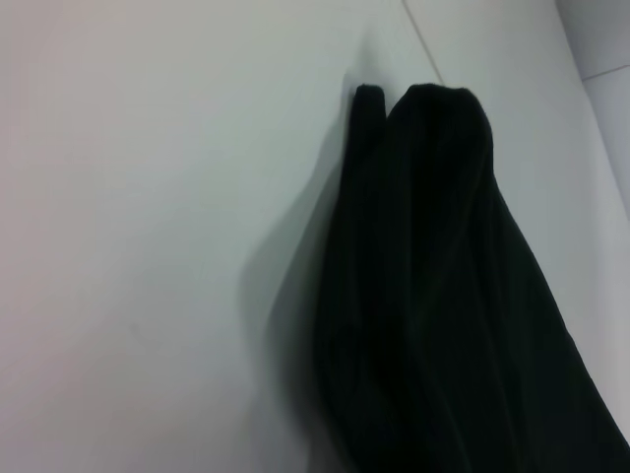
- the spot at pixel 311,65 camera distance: 238 millimetres
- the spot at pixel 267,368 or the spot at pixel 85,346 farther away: the spot at pixel 267,368
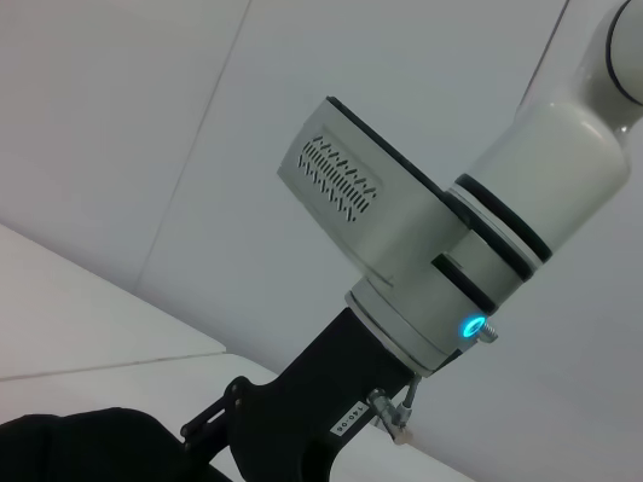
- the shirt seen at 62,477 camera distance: 410 millimetres
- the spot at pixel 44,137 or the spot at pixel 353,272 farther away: the spot at pixel 44,137
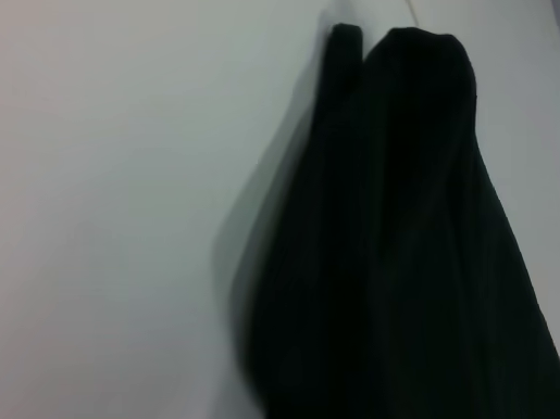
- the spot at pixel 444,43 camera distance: 278 millimetres
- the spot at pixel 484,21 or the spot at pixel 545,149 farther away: the spot at pixel 545,149
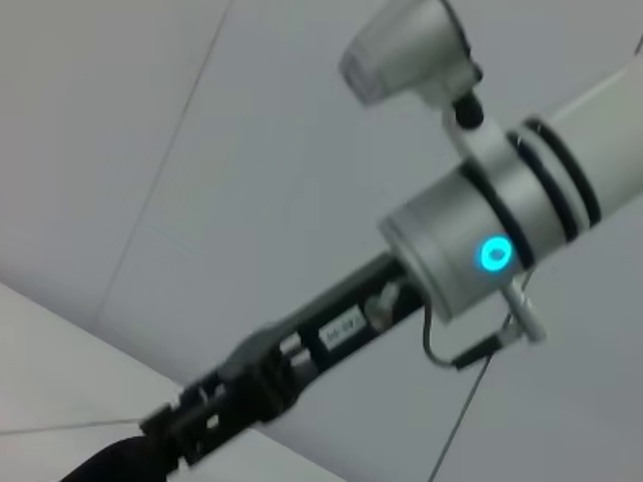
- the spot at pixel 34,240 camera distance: 999 millimetres
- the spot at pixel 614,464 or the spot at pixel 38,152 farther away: the spot at pixel 38,152
